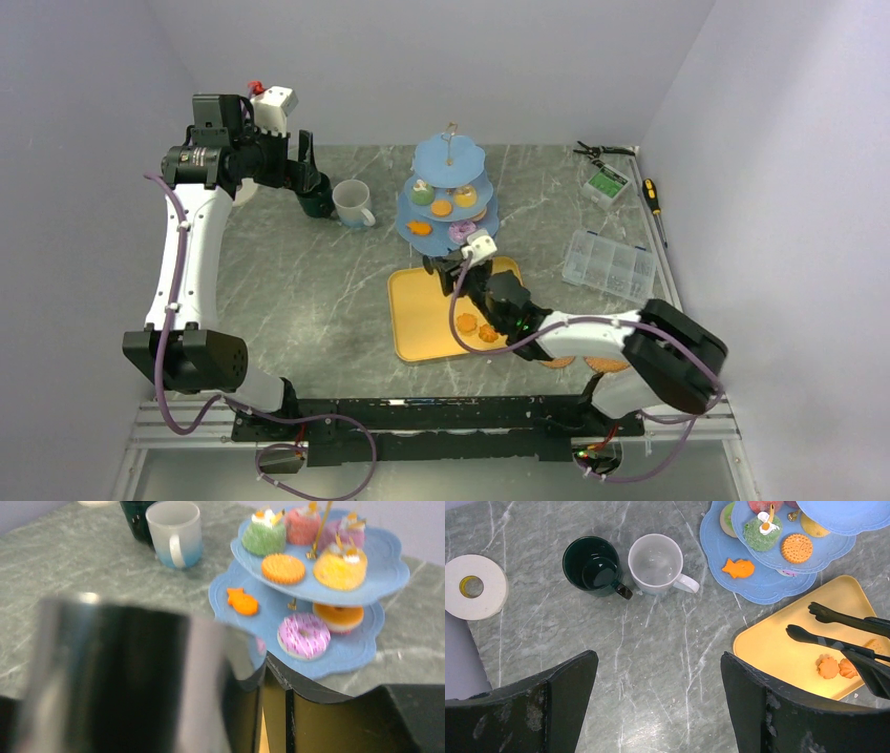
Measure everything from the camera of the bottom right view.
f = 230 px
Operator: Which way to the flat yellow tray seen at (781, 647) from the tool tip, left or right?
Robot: Right
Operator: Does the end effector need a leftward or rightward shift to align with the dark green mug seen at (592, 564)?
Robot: Left
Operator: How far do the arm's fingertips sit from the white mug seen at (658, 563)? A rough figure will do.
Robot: ~33 cm
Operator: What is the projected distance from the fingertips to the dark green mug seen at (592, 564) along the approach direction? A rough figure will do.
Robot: ~29 cm
